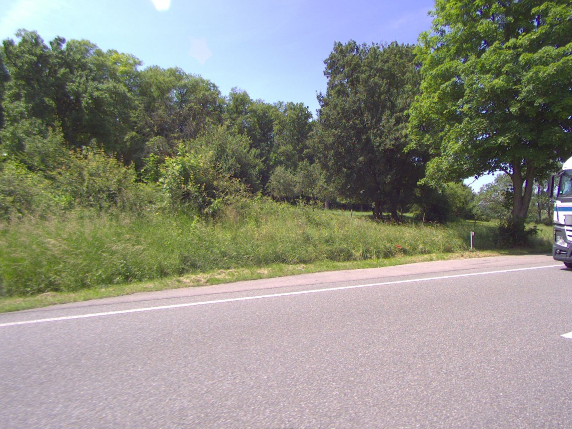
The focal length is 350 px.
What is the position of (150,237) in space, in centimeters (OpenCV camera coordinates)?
(-419, 67, 1085)

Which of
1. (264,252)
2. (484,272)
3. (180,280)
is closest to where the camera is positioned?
(180,280)

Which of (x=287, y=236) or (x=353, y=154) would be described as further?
(x=353, y=154)

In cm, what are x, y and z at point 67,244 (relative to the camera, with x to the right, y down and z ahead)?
(-556, 74, 896)

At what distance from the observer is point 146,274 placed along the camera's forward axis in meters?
9.43

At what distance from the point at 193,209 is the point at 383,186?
889 inches

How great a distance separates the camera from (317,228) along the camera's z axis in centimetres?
1490

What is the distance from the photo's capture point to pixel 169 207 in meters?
13.1

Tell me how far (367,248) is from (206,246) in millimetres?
7596

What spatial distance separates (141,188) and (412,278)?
10.4m

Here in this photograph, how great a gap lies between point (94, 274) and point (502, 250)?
17.7 meters

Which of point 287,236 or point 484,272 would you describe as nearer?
point 484,272

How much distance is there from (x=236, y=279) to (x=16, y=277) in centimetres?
503

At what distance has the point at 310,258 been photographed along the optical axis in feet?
43.8

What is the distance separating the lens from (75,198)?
10447 mm

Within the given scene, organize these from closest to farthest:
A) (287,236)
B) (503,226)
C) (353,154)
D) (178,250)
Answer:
(178,250), (287,236), (503,226), (353,154)

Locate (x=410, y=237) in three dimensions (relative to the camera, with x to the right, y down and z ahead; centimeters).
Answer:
(672, 118, 1904)

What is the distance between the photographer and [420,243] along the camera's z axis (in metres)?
18.3

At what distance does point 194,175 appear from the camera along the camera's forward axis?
15694 millimetres

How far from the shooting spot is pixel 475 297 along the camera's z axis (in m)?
6.67

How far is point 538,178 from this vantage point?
2198cm

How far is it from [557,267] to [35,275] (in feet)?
48.0

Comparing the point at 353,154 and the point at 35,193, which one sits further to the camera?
the point at 353,154
